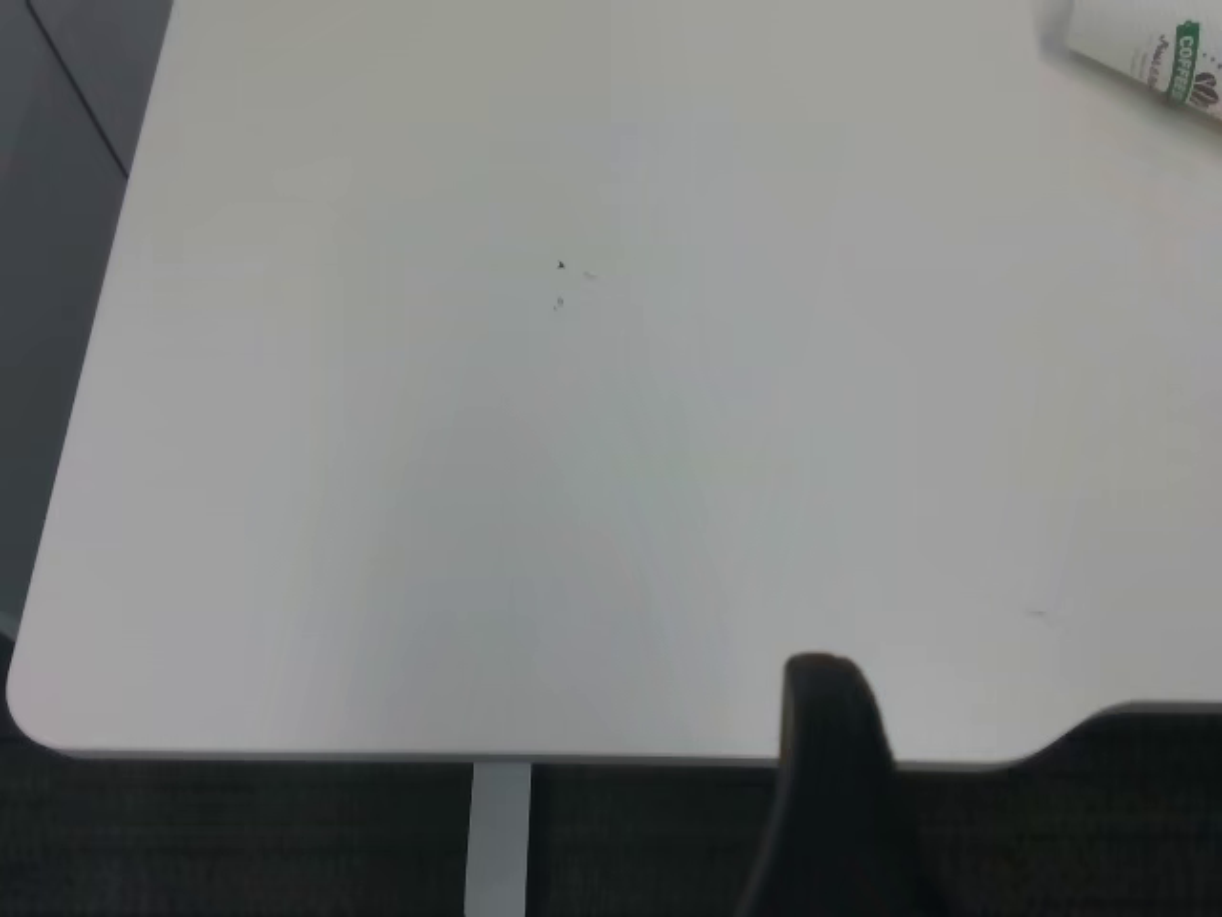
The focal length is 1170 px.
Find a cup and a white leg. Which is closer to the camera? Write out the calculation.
Cup: at (1158, 48), depth ≈ 56.9 cm
White leg: at (503, 841), depth ≈ 120.6 cm
Comparison: 56.9 < 120.6
Closer to the camera: cup
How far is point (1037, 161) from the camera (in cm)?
58.5
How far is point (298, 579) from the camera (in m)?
0.49
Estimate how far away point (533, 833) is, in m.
1.24
